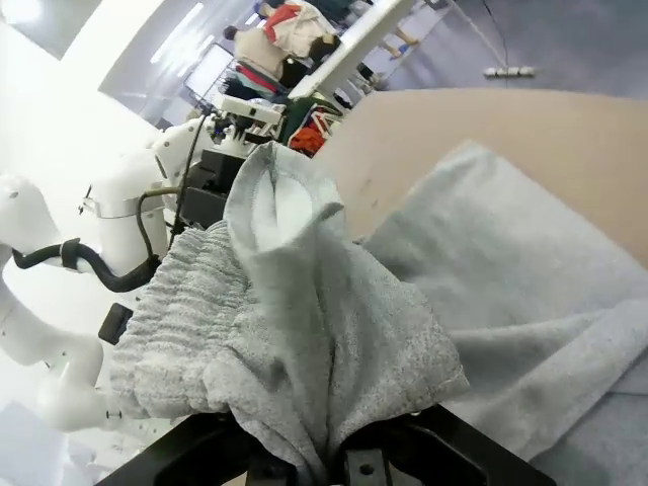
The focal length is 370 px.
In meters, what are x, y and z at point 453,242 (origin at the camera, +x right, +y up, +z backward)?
(0.102, 0.011, -0.280)

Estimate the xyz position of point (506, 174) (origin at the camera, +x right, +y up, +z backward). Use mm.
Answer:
(143, 64, -260)

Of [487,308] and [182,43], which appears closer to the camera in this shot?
[487,308]

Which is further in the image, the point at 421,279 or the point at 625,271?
the point at 421,279

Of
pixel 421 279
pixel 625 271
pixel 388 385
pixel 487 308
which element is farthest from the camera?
pixel 421 279

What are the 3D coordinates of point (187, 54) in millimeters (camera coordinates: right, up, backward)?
(-2247, 3320, -5139)

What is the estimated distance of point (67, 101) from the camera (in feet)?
9.467

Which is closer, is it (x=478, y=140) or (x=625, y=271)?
(x=625, y=271)

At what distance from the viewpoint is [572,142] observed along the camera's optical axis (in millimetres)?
225

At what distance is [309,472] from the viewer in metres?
0.089

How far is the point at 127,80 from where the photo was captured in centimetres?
379.5

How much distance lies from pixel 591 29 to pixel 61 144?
452.9 cm

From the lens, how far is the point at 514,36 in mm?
2042

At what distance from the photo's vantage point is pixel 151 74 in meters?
4.439

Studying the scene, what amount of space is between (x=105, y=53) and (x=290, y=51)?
197.1 cm

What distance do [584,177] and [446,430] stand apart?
0.207 metres

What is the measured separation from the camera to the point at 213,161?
354 millimetres

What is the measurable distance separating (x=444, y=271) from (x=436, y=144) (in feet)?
0.599

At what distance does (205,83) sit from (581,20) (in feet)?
17.257

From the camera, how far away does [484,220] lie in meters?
0.261

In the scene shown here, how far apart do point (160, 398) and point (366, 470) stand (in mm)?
62

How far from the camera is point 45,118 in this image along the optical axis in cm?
279.9

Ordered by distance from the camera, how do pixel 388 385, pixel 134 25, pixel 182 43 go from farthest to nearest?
pixel 182 43 → pixel 134 25 → pixel 388 385
